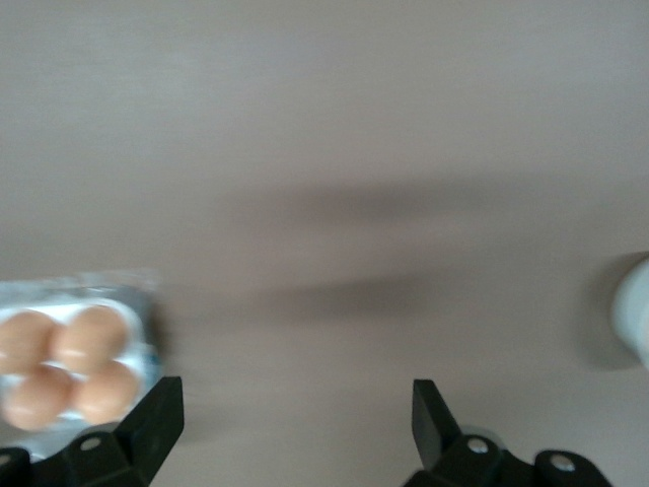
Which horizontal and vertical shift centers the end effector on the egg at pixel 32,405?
Left: 19.2 centimetres, down: 6.3 centimetres
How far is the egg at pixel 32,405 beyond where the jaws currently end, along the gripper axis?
10.1 centimetres
